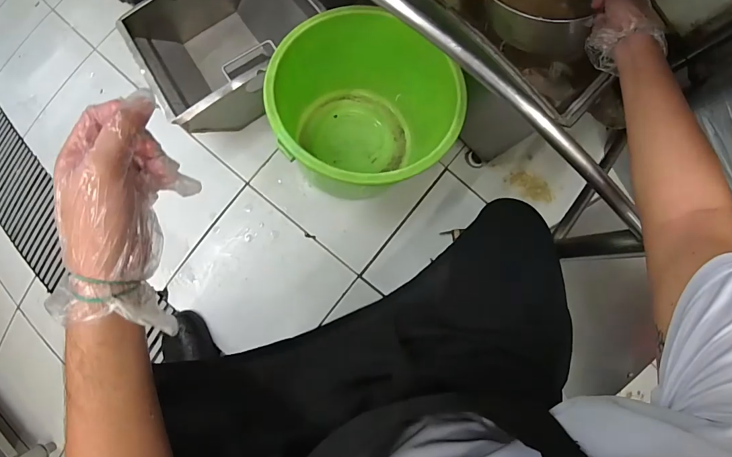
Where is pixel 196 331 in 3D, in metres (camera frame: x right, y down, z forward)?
(-0.340, 0.200, 0.756)

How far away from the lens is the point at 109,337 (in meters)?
0.23

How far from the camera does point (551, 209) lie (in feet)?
3.02

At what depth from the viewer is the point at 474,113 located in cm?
85.7

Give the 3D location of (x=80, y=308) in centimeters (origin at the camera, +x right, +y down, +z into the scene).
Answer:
(-18.4, 4.7, 21.6)

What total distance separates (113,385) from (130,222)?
11.3cm

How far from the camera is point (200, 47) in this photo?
85.9 cm

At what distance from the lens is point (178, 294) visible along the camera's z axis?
0.80 metres

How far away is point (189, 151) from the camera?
2.708ft

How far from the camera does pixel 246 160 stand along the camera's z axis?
84.5 cm

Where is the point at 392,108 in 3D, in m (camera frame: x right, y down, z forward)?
(0.054, -0.252, 0.840)

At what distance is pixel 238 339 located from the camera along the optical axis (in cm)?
80.2

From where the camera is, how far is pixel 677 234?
25.4cm

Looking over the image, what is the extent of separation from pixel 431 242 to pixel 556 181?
363mm

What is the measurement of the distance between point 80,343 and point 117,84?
0.86 meters
